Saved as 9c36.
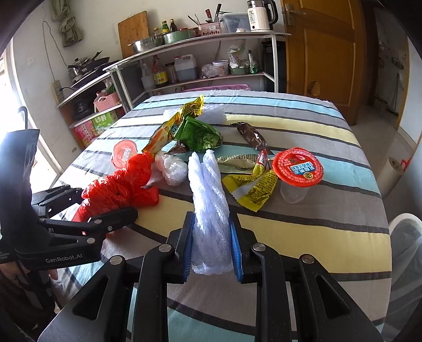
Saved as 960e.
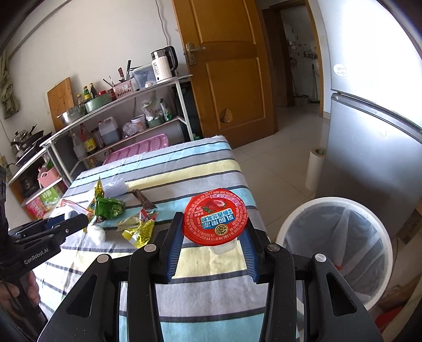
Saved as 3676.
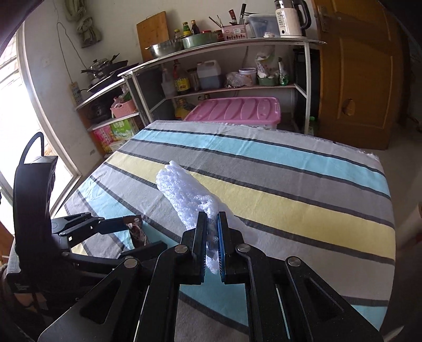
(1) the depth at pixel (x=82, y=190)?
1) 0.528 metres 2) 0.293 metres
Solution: 2) 0.293 metres
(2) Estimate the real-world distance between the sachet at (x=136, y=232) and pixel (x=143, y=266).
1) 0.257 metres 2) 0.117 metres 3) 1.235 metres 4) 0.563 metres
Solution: 2) 0.117 metres
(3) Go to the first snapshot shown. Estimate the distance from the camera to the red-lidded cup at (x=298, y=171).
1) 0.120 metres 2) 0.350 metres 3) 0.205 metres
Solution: 1) 0.120 metres
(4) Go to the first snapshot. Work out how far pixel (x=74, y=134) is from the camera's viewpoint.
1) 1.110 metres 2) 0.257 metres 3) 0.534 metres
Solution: 1) 1.110 metres
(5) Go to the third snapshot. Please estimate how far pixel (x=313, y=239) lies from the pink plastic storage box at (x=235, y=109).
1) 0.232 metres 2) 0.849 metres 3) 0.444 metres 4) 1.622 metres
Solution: 2) 0.849 metres
